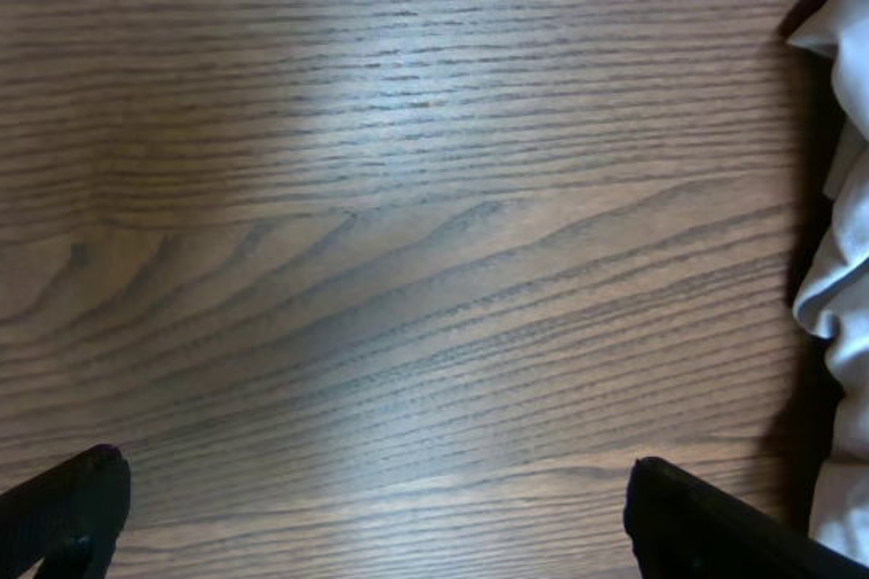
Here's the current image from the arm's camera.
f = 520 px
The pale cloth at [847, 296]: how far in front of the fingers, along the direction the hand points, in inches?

4.8 in ahead.

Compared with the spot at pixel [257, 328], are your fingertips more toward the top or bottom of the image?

The fingertips are nearer the bottom of the image than the spot at pixel [257, 328].

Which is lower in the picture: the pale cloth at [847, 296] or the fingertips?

In the picture, the fingertips appear lower than the pale cloth at [847, 296].

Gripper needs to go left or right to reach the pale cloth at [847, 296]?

Easy: right.

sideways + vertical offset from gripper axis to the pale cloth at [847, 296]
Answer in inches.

The gripper should go 7.7 in to the right and 1.0 in down.

